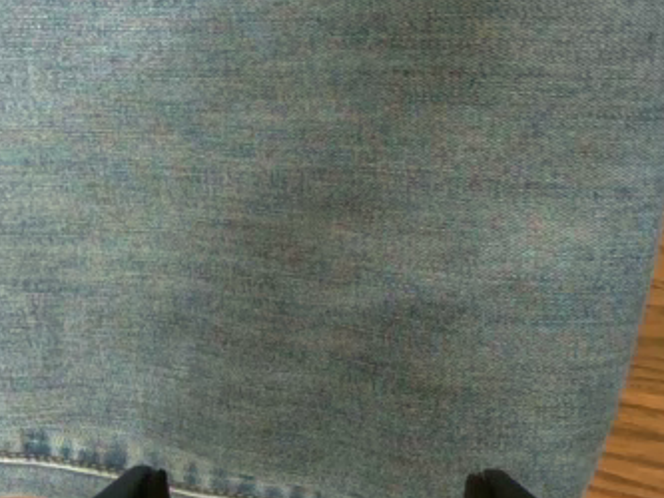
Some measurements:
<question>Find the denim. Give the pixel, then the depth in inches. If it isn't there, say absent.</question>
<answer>(180,210), 7.2 inches</answer>
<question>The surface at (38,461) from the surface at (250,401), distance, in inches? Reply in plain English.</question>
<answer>Roughly 3.0 inches.</answer>
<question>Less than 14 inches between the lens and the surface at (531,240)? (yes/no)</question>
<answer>Yes</answer>
